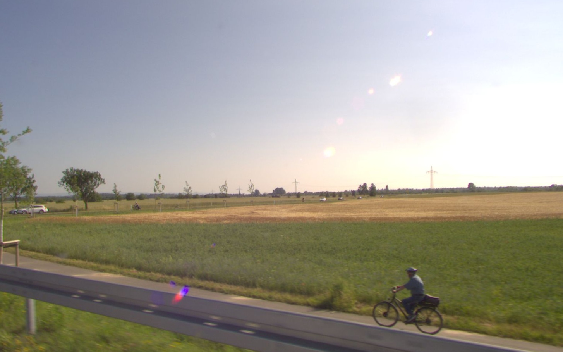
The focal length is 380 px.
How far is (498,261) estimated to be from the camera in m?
19.4

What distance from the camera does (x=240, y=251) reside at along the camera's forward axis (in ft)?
73.3

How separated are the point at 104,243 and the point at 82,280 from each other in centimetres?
728

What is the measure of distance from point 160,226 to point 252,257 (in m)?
18.7

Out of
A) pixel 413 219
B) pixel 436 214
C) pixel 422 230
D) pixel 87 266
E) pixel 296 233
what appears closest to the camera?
pixel 87 266

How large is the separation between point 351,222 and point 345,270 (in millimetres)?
24529

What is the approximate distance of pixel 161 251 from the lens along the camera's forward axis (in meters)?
22.4

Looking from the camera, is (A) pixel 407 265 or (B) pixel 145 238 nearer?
(A) pixel 407 265

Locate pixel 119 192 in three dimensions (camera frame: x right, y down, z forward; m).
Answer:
(-27.65, 2.59, 63.02)

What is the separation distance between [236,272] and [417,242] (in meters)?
14.4

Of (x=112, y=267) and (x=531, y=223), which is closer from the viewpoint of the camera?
(x=112, y=267)

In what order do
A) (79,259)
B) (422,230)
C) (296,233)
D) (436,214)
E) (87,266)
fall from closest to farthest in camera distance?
(87,266) → (79,259) → (296,233) → (422,230) → (436,214)

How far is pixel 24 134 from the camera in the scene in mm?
11643

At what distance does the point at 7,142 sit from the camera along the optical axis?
1100 cm

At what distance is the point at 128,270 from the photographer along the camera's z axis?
17937mm

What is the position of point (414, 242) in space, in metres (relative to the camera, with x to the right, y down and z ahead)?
(8.74, 4.25, 25.61)

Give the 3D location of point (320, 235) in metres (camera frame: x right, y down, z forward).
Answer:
(3.03, 4.51, 30.19)

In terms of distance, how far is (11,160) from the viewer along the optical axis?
1112 centimetres

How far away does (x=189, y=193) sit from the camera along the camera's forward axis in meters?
75.4

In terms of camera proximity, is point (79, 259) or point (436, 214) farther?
point (436, 214)

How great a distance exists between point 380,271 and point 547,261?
935 centimetres

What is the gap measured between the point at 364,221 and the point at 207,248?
24440 mm

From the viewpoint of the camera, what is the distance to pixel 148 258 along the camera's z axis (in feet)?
64.2
